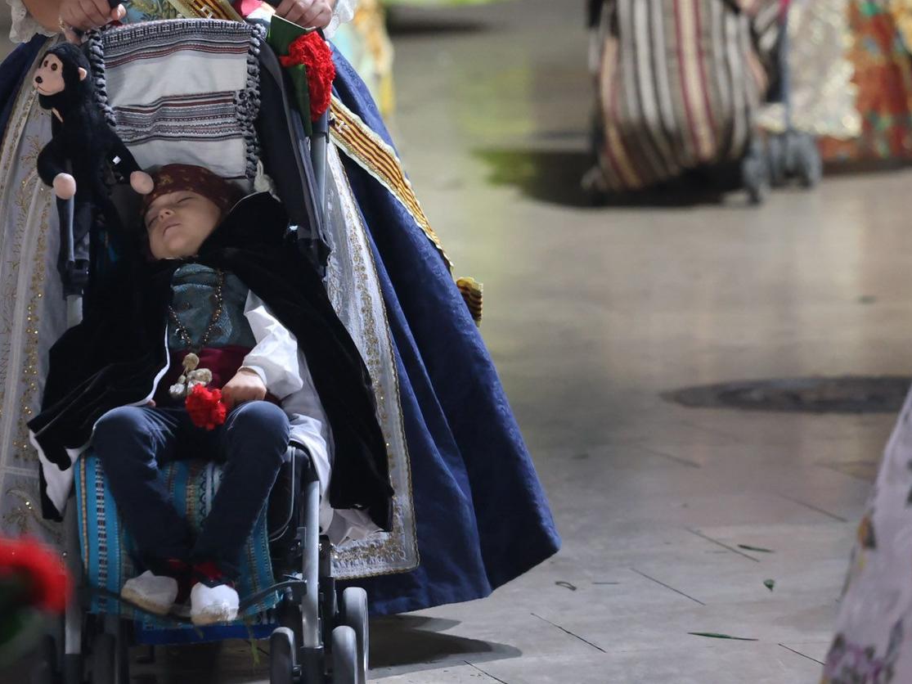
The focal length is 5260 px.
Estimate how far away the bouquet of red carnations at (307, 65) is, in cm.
897.7
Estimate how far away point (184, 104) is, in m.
9.020
